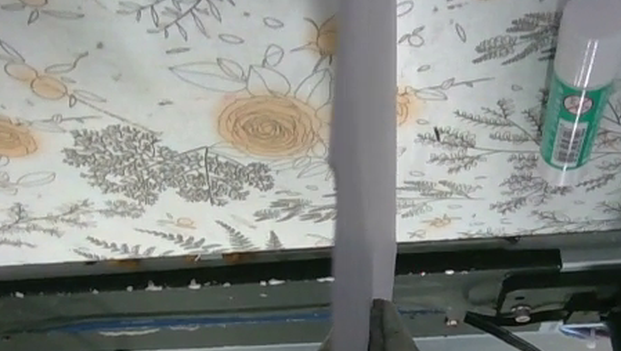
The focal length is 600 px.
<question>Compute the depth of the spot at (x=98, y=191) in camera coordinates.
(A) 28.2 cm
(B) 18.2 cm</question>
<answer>A</answer>
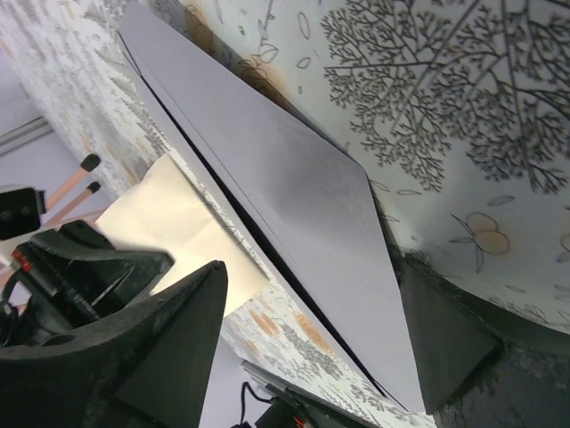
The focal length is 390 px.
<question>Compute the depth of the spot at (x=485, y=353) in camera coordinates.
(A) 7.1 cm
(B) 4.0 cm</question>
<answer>A</answer>
